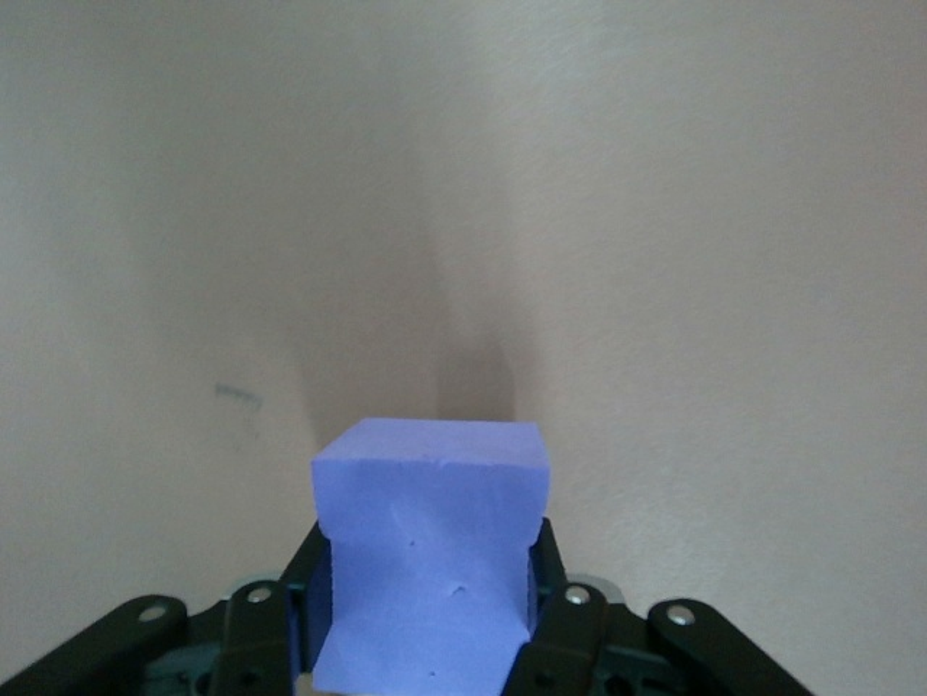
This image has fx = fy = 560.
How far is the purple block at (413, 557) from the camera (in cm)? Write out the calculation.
Real size ≈ 4.7 cm
Edge pixels: (333, 557), (527, 557)
Size in the image = 527 − 333 = 194 px
Distance from the camera = focal length × real size / size in the image = 560 × 4.7 / 194 = 13.6 cm
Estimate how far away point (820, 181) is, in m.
0.20
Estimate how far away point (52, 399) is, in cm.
22.6
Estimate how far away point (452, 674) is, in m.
0.14
